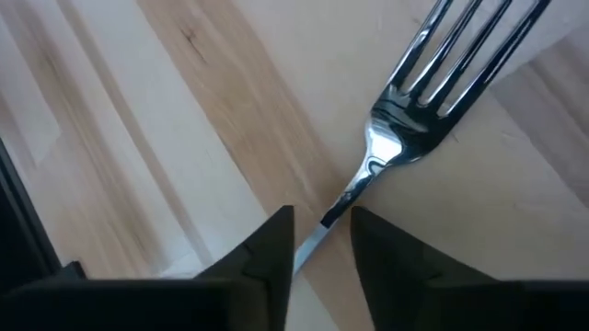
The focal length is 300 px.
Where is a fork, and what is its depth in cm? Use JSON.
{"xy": [408, 129], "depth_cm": 8.7}
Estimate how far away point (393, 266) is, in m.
0.07
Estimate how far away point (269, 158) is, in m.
0.10
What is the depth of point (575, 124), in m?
0.07
